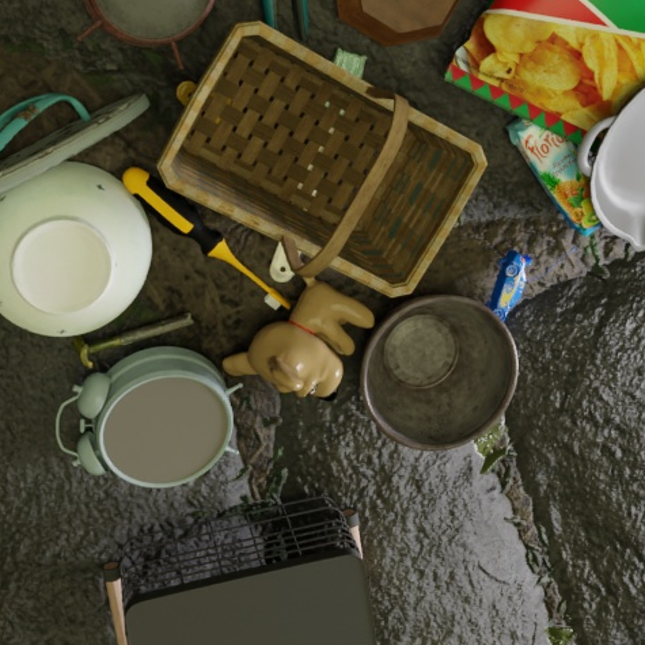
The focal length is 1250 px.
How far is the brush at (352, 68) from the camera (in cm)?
111.0
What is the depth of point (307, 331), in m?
1.04
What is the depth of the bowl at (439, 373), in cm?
113.4
